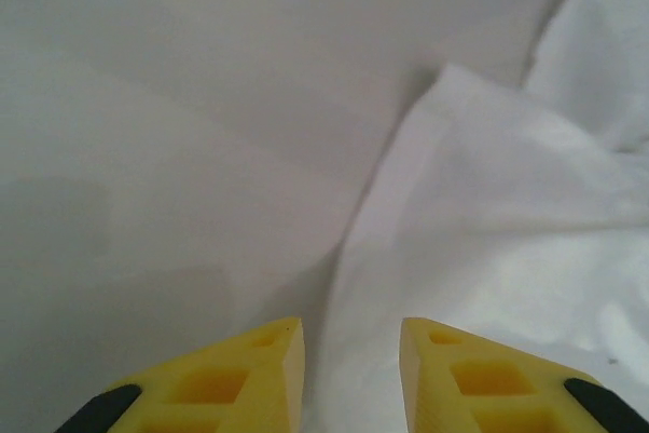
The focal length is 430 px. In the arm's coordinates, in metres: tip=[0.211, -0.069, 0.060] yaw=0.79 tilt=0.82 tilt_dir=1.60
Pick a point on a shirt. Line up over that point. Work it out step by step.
Shirt: at (518, 246)
Where the gripper would land: (266, 309)
Error right in the picture ≈ 0.110 m
Error up in the picture ≈ 0.015 m
Picture right, in the arm's axes = (cos(yaw), sin(yaw)) = (cos(0.79), sin(0.79)) = (0.704, 0.710)
Picture up, in the arm's axes = (-sin(yaw), cos(yaw)) = (-0.710, 0.704)
Move = error right · picture right + error up · picture up = 0.110 · (0.704, 0.710) + 0.015 · (-0.710, 0.704) = (0.067, 0.089) m
New position = tip + move = (0.211, -0.069) + (0.067, 0.089) = (0.278, 0.020) m
Distance to move = √(0.067² + 0.089²) = 0.111 m
Lined up before moving (within 0.02 m)? 0.111 ≥ 0.02, so no
